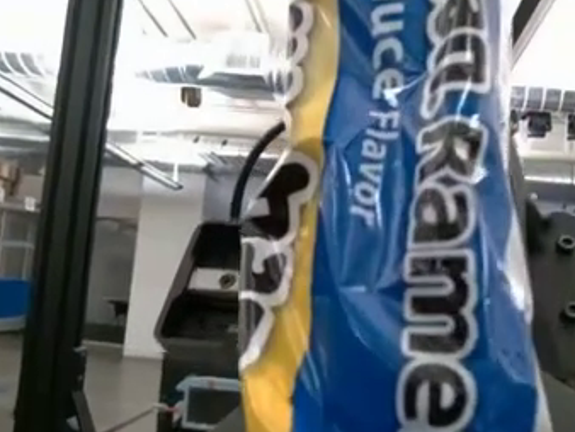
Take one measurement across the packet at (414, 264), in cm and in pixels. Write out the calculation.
Real size ≈ 3.3 cm
Edge pixels: (238, 284), (524, 252)
Size in the image = √((524 - 238)² + (284 - 252)²) = 288 px
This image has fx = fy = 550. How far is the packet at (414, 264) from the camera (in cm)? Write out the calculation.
Distance from the camera = focal length × real size / size in the image = 550 × 3.3 / 288 = 6.3 cm
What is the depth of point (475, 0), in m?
0.065
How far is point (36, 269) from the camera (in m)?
0.451
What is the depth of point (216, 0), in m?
3.917
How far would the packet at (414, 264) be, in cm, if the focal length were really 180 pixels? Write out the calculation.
Distance from the camera = focal length × real size / size in the image = 180 × 3.3 / 288 = 2.1 cm
